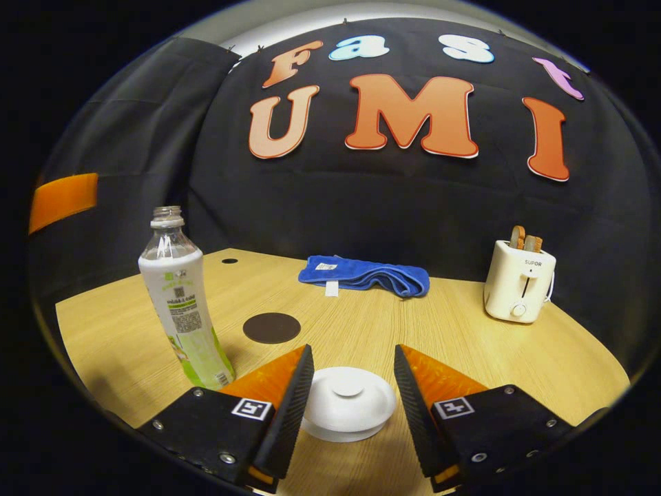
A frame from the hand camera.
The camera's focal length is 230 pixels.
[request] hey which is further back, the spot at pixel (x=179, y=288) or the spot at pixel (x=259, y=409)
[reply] the spot at pixel (x=179, y=288)
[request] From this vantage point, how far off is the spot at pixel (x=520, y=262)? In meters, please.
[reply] about 0.283 m
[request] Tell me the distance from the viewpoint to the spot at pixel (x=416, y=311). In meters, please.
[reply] about 0.401 m
